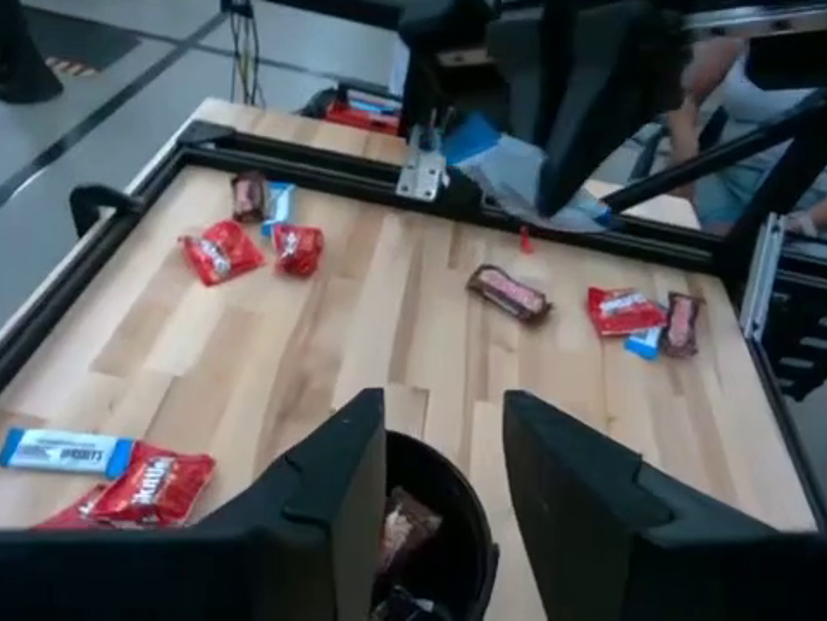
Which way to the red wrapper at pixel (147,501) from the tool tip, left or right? left
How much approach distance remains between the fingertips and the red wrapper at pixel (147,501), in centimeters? 23.3
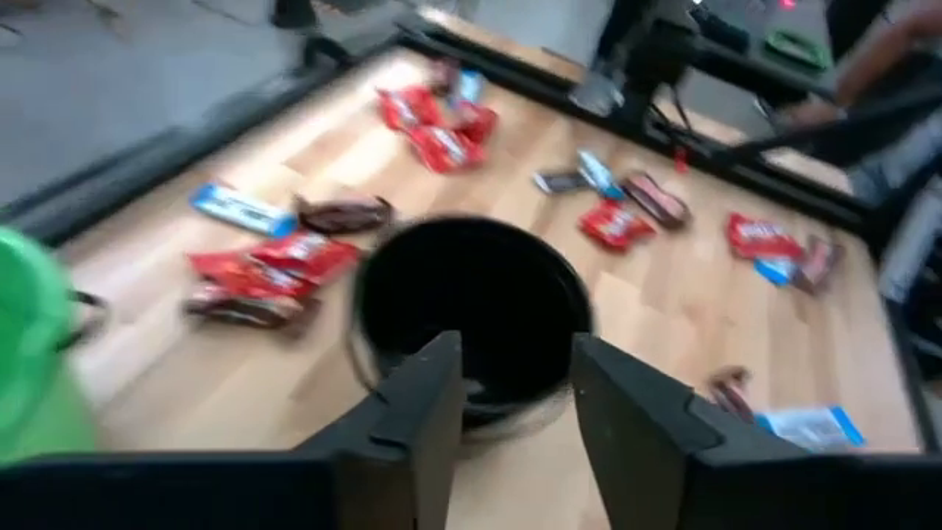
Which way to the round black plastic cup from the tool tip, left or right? left
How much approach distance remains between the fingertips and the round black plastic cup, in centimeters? 24.2
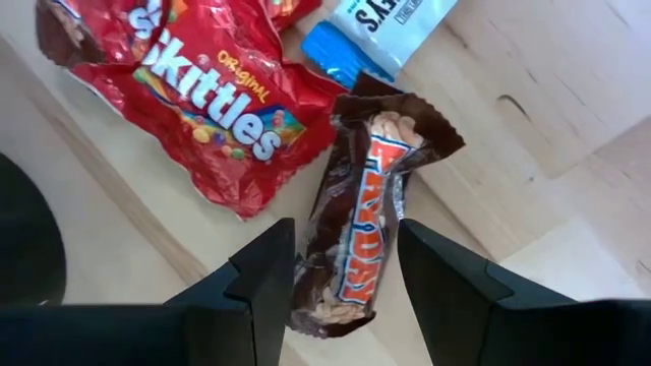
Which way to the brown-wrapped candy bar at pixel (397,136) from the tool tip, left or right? right
